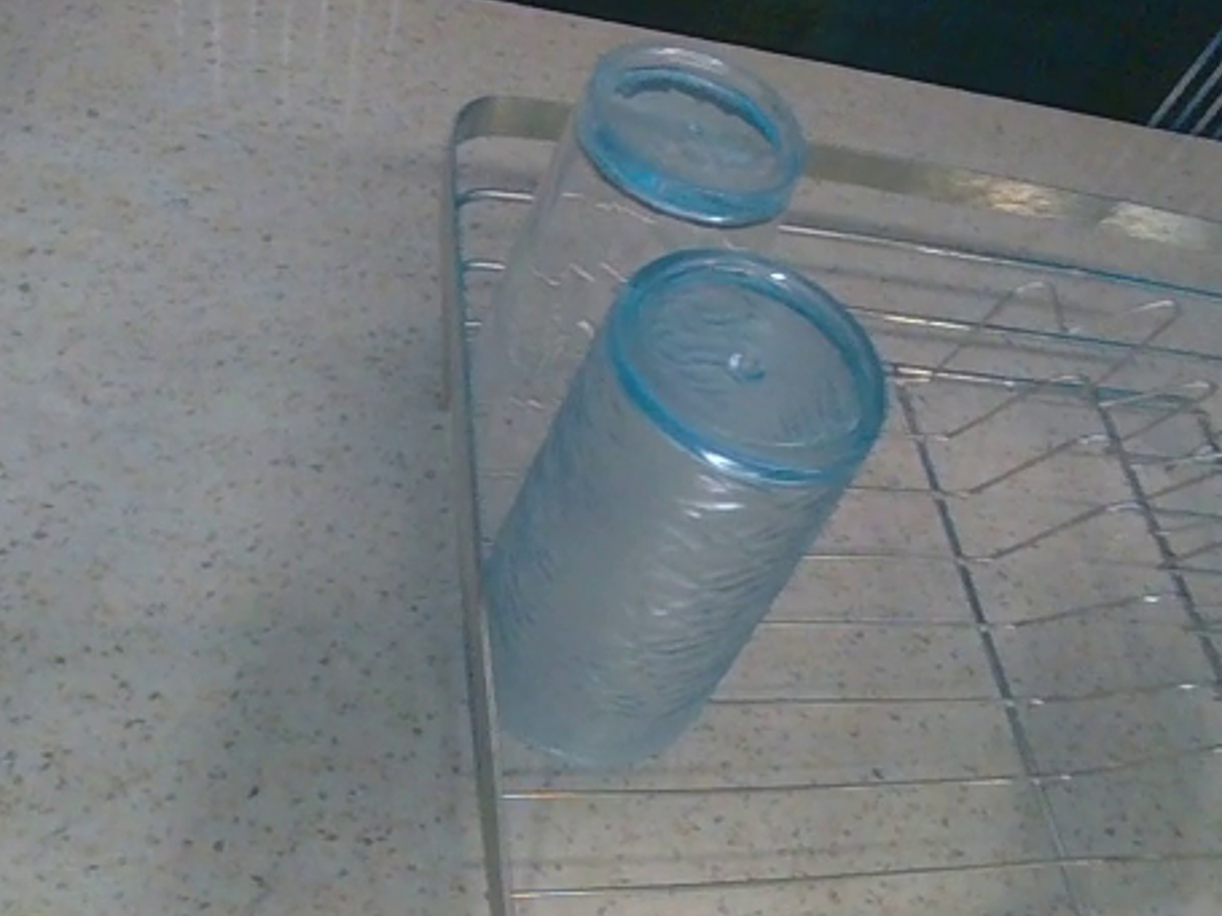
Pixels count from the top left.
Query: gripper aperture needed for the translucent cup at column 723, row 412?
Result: 6.6 centimetres
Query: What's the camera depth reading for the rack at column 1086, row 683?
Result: 42.6 centimetres
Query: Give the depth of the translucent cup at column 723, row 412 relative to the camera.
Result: 21.9 centimetres
